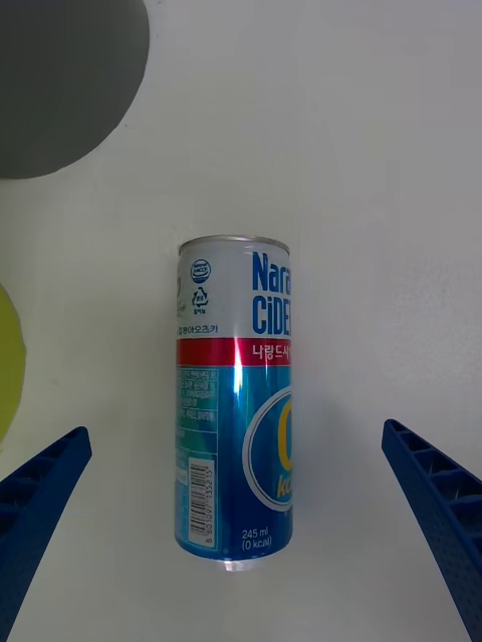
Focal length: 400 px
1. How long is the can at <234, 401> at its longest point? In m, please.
0.127 metres
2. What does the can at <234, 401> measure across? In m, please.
0.048 metres
